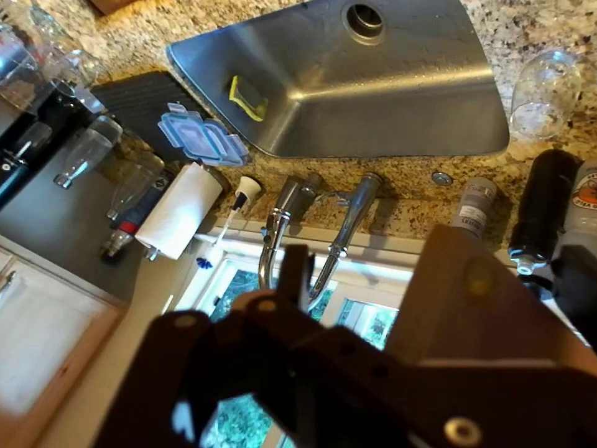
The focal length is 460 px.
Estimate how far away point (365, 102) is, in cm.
118.0
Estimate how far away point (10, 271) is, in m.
1.214
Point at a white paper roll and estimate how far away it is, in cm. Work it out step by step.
Pixel: (166, 232)
Endpoints: (156, 247), (207, 172)
Apparent span = √((207 − 156)² + (247 − 172)²) = 91 px
Actual span ≈ 28.6 cm
Distance = focal length × actual span / apparent span = 460 × 28.6 / 91 = 144.6 cm
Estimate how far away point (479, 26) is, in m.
0.645
